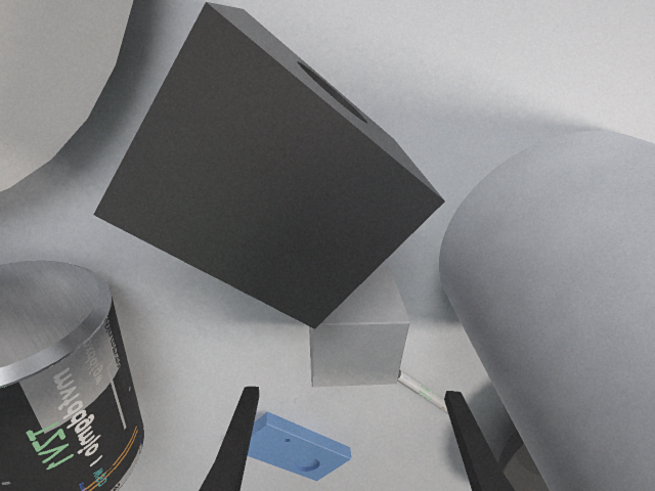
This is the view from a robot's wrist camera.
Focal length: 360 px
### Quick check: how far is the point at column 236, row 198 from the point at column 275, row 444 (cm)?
22

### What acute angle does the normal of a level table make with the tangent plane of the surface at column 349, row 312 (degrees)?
0

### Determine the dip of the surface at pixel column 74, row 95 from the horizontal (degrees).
10

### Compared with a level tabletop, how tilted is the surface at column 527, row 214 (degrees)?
89

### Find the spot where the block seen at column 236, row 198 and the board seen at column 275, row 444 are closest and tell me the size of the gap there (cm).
14

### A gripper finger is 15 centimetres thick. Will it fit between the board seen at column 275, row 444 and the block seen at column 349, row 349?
Nope

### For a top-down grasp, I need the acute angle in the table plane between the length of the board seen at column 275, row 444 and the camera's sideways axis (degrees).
42

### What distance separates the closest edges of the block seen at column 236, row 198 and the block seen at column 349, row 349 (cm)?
2

